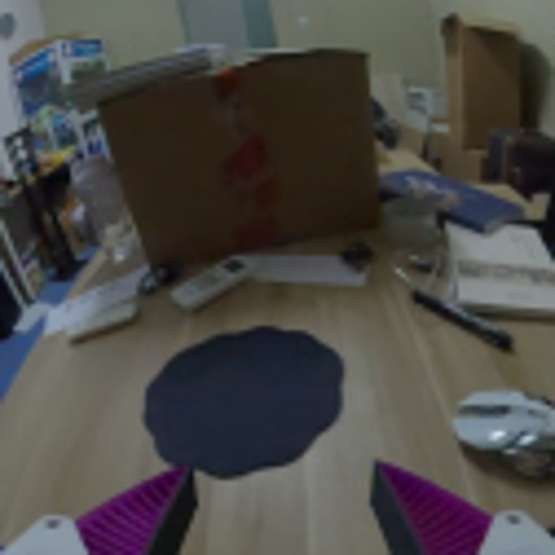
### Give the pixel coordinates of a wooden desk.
(354, 336)

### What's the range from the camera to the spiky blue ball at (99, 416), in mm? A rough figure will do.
I don't see the spiky blue ball anywhere in the frame.

